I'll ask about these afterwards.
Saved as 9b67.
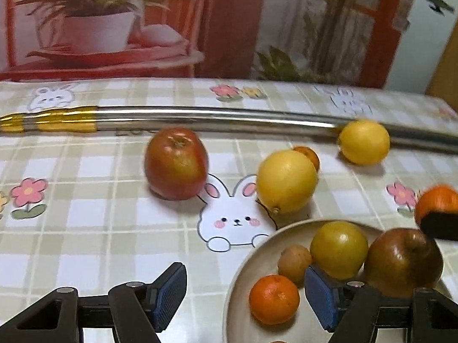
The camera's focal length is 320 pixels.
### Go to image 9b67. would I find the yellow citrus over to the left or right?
right

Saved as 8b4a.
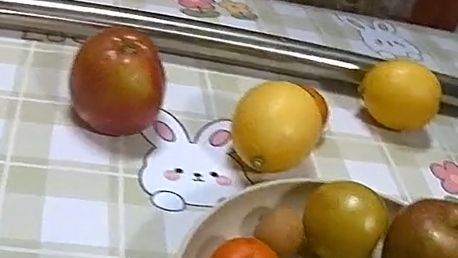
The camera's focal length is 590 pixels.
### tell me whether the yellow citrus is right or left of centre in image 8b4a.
right

